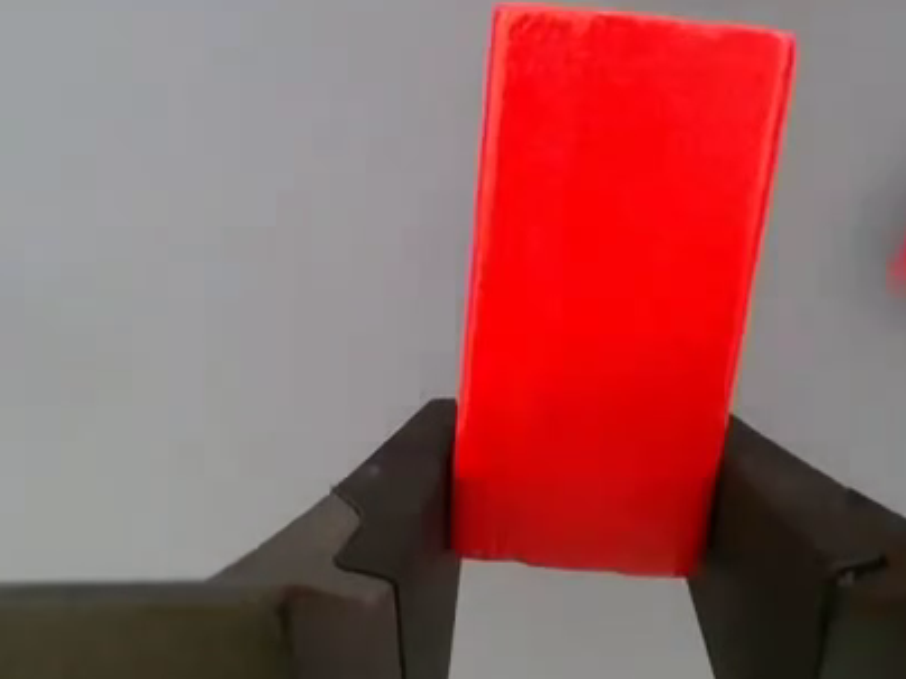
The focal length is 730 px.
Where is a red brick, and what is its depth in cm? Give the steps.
Location: (620, 287)
Opposite edges: (595, 569), (645, 15)
Size in pixels = √((645 - 595)² + (569 - 15)²) = 556 px
Physical size ≈ 6.2 cm
Distance = focal length · physical size / size in pixels = 730 · 6.2 / 556 = 8.1 cm
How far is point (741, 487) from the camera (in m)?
0.077
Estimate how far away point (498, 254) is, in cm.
7.9
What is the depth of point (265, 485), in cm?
17.8
